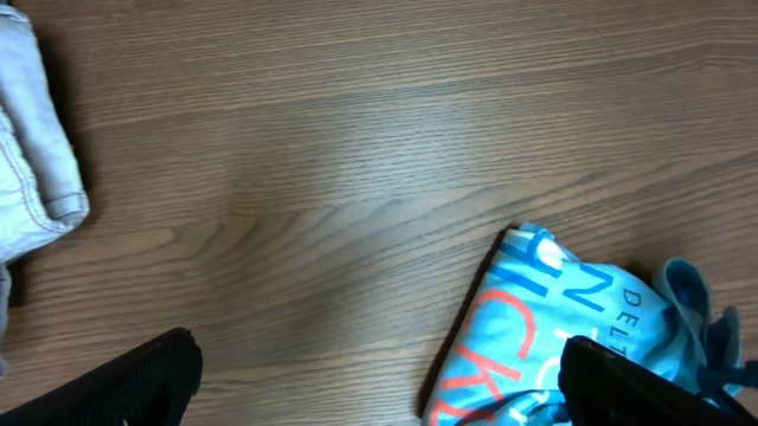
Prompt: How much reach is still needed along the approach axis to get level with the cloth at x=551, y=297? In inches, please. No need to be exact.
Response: Approx. 7 inches

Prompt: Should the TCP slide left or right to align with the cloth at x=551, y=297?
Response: Right

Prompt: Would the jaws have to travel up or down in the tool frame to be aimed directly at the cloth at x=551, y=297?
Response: Down

